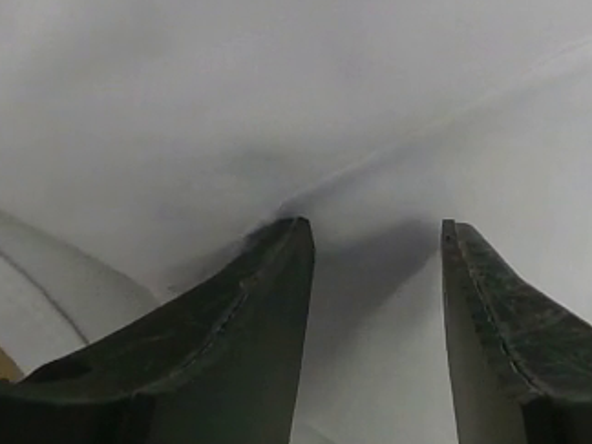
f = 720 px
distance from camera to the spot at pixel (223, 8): 14 centimetres.
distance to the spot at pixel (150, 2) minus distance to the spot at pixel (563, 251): -3 centimetres.
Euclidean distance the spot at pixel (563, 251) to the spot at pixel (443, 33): 6 centimetres.
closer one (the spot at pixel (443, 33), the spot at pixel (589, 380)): The spot at pixel (589, 380).
